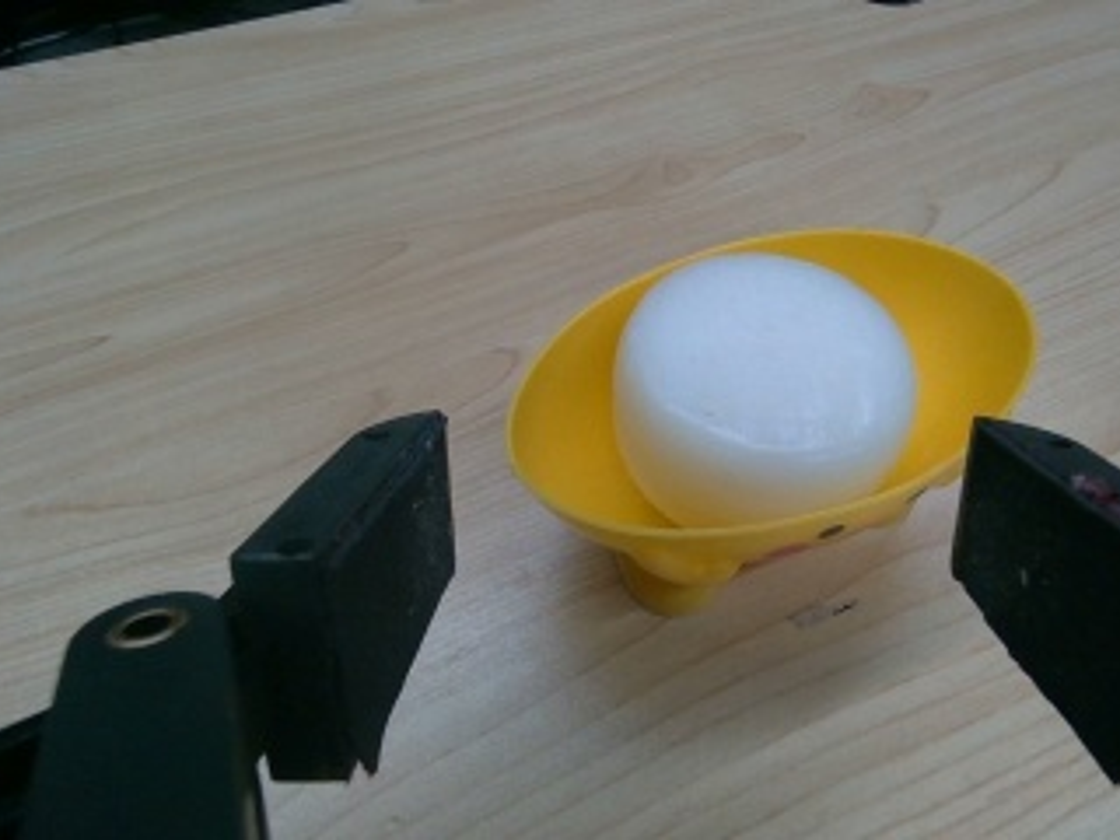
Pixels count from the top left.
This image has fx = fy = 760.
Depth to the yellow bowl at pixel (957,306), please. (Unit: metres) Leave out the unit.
0.193
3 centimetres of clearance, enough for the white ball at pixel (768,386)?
no
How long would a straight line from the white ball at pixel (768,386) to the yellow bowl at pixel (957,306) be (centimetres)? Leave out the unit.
7.1
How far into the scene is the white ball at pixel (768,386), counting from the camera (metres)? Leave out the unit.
0.154
